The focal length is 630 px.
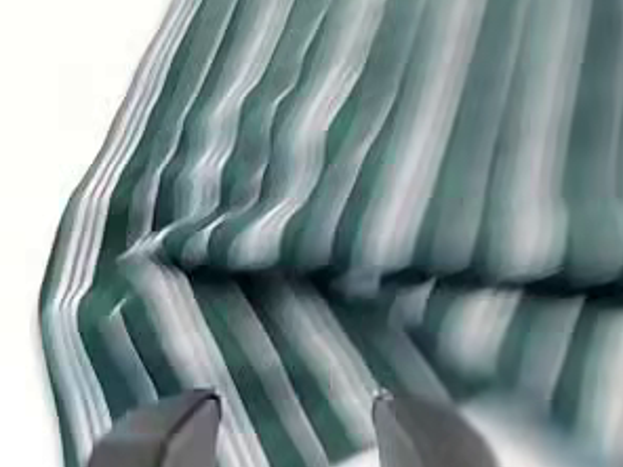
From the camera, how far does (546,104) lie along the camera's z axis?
0.764 ft

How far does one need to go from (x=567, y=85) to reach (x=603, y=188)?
0.156ft

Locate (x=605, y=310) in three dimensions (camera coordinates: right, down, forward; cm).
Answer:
(8.2, 2.2, 18.2)

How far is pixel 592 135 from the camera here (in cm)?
22.2

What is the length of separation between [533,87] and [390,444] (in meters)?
0.19

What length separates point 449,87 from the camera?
242 millimetres

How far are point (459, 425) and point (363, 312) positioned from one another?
113 mm

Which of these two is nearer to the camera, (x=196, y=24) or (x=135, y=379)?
(x=135, y=379)

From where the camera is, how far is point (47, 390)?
0.18 meters

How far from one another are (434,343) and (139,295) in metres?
0.09

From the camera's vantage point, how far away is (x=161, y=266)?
0.663 feet

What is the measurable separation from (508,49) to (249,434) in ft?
0.56

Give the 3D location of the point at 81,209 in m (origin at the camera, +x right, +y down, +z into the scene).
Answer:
(-0.080, -0.008, 0.222)

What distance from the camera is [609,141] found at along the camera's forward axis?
219 mm

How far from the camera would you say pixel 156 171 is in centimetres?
23.0

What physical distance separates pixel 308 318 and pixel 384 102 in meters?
0.09

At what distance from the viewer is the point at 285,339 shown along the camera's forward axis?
0.19m

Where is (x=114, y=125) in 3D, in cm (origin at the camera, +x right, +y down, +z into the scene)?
(-7.4, -4.0, 24.5)

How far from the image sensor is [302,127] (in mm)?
236
